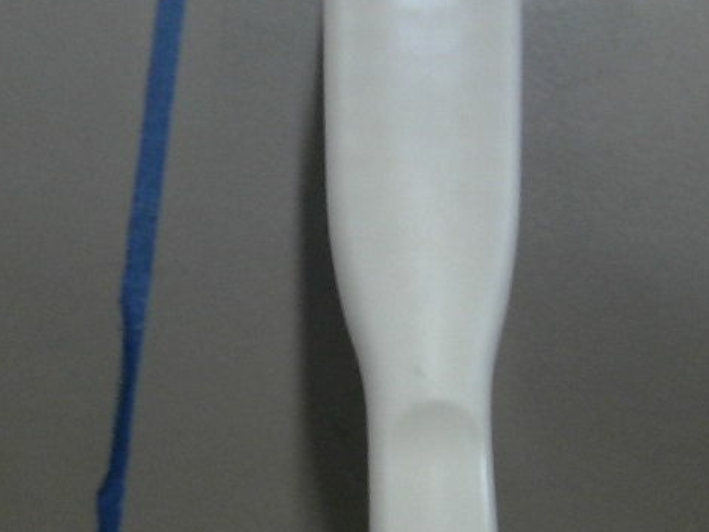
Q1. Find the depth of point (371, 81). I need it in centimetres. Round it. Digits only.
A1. 18

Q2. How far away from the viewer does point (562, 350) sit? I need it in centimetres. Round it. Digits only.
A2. 22

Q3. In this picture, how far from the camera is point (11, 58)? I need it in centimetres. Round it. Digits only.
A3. 25

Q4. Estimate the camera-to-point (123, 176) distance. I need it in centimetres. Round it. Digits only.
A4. 24

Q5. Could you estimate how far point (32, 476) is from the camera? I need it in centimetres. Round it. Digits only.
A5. 23

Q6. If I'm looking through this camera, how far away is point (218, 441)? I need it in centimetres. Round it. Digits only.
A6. 23

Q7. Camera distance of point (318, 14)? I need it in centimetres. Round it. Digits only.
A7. 24

